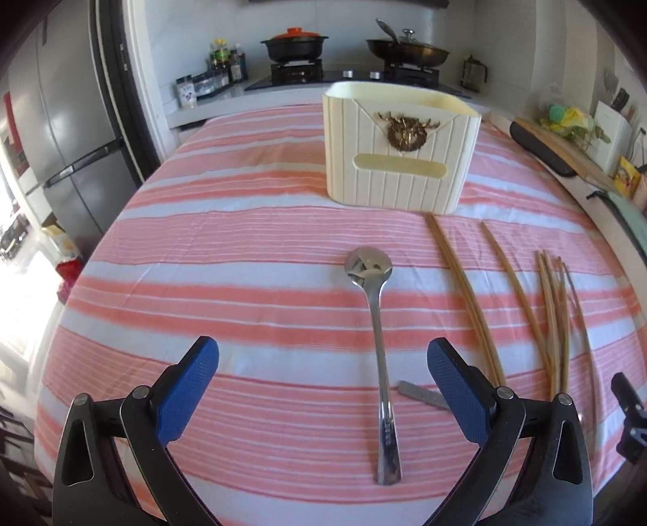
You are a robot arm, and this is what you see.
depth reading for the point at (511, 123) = 446 millimetres
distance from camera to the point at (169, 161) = 411 millimetres
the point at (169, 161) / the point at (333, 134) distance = 388 millimetres
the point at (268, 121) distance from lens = 495 millimetres
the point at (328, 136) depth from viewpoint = 227 millimetres
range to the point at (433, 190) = 239 millimetres
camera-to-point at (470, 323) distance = 173 millimetres
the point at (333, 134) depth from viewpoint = 220 millimetres
